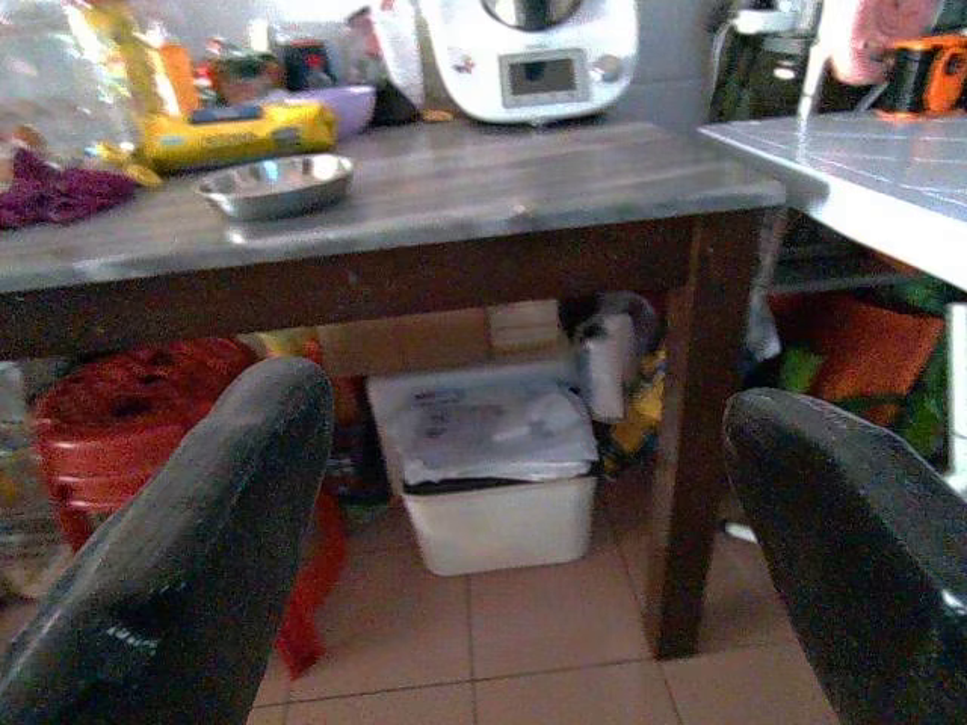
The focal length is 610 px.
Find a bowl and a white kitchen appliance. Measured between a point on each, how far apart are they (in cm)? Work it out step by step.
Bowl: pixel (247, 182), depth ≈ 62.0 cm
White kitchen appliance: pixel (519, 61), depth ≈ 83.4 cm
Gap across the image ≈ 36.8 cm
Depth gap = 83.4 - 62.0 = 21.4 cm
Distance = sqrt(gap across the image^2 + depth gap^2) = sqrt(36.8^2 + 21.4^2) = 42.6 cm
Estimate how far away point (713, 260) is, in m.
0.560
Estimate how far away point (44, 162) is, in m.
0.663
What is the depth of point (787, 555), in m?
0.082
